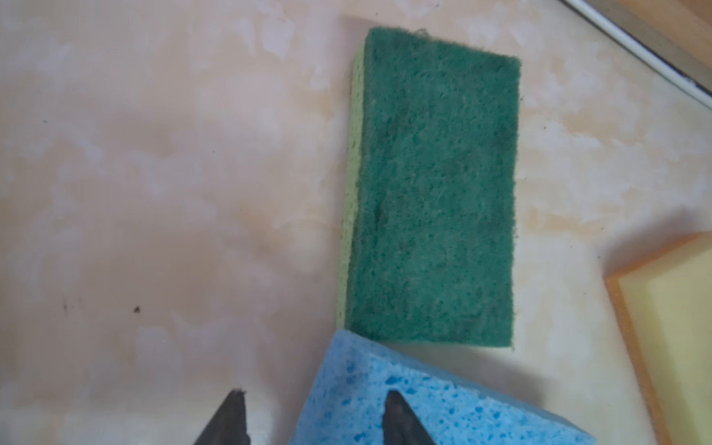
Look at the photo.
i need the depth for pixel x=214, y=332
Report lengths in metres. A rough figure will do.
0.12
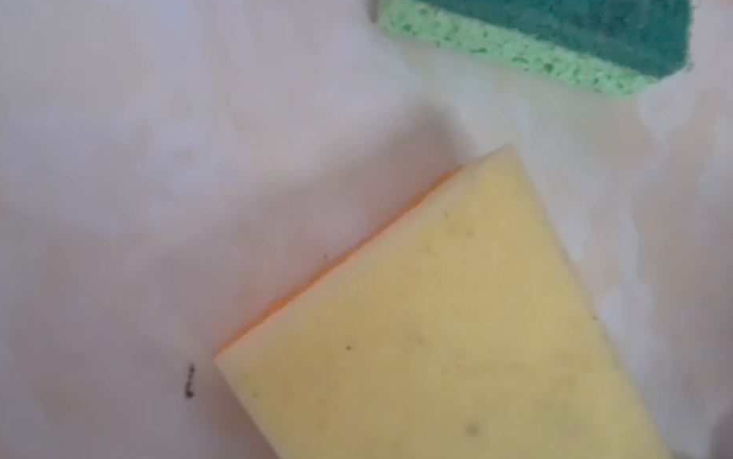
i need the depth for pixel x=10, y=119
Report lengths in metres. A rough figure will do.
0.09
